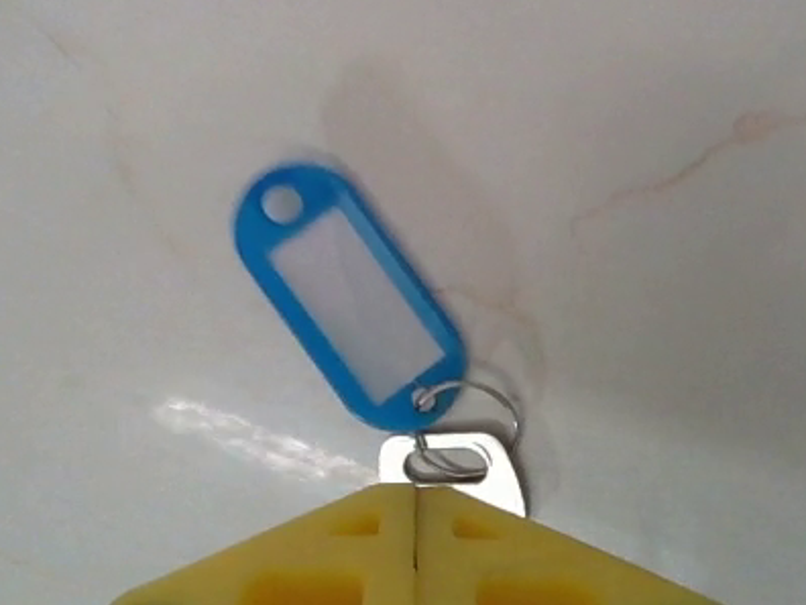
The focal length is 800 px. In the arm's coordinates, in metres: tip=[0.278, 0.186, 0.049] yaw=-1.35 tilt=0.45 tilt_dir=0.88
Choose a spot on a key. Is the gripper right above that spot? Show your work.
Key: at (456, 465)
Where the gripper would land: (489, 412)
Offset right in the picture: about -0.006 m
Offset up in the picture: about -0.011 m
Picture right, in the arm's axes = (cos(yaw), sin(yaw)) = (cos(-1.35), sin(-1.35)) = (0.219, -0.976)
Picture up, in the arm's axes = (-sin(yaw), cos(yaw)) = (0.976, 0.219)
Move = offset right * picture right + offset up * picture up = -0.006 * (0.219, -0.976) + (-0.011) * (0.976, 0.219) = (-0.012, 0.003) m
Goal = tip + move = (0.278, 0.186) + (-0.012, 0.003) = (0.266, 0.189) m
Length of the move = sqrt((-0.012)^2 + 0.003^2) = 0.012 m
Lined up (within 0.02 m)? 0.012 < 0.02, so yes
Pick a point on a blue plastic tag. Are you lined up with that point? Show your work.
Blue plastic tag: at (351, 290)
Where the gripper would land: (489, 412)
Offset right in the picture: about -0.024 m
Offset up in the picture: about 0.019 m
Picture right, in the arm's axes = (cos(yaw), sin(yaw)) = (cos(-1.35), sin(-1.35)) = (0.219, -0.976)
Picture up, in the arm's axes = (-sin(yaw), cos(yaw)) = (0.976, 0.219)
Move = offset right * picture right + offset up * picture up = -0.024 * (0.219, -0.976) + 0.019 * (0.976, 0.219) = (0.013, 0.028) m
Goal = tip + move = (0.278, 0.186) + (0.013, 0.028) = (0.291, 0.214) m
Length of the move = sqrt(0.013^2 + 0.028^2) = 0.031 m
Lined up (within 0.02 m)? 0.031 >= 0.02, so no
